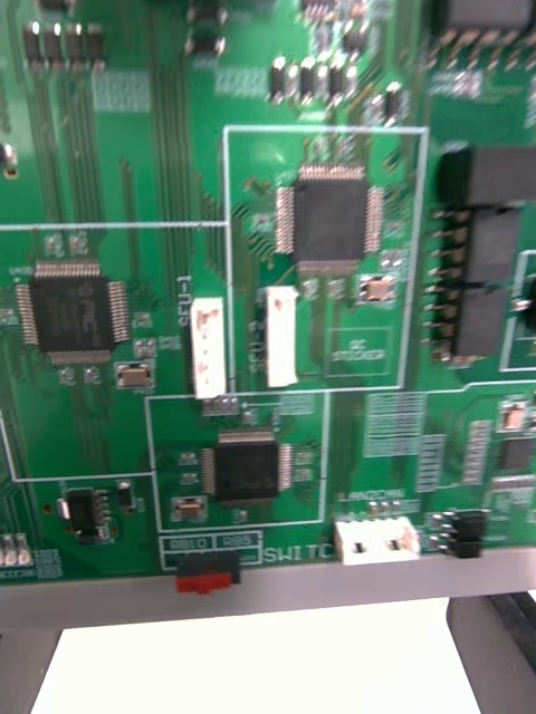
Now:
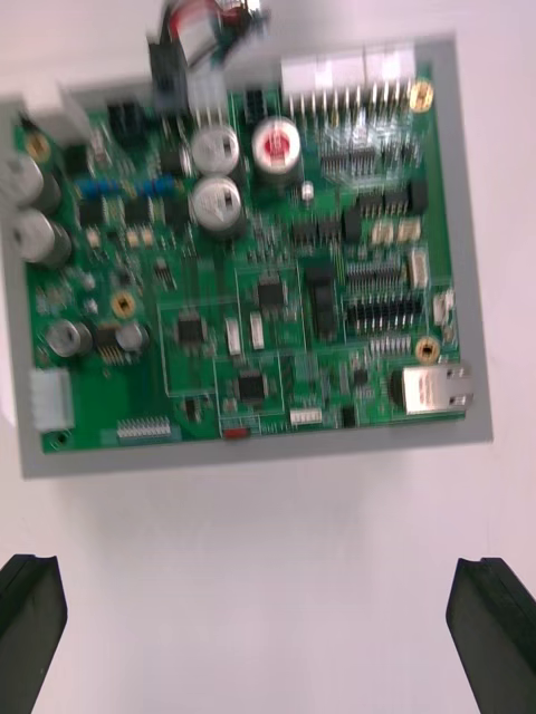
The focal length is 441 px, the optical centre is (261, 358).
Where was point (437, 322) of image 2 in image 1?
out of view
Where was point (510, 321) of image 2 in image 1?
out of view
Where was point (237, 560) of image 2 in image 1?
hidden
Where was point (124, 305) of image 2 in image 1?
out of view
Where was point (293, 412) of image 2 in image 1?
[342, 522]
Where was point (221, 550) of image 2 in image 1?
hidden
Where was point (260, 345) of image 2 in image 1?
[285, 373]
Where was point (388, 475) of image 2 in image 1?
hidden
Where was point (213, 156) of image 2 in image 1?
out of view
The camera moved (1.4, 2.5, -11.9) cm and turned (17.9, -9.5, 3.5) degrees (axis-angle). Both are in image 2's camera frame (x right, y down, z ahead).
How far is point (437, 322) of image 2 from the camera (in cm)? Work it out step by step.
In image 1: out of view, so can't triangulate
Depth ≈ 17.1 cm
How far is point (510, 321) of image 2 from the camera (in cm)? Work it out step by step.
In image 1: out of view, so can't triangulate
Depth ≈ 31.3 cm
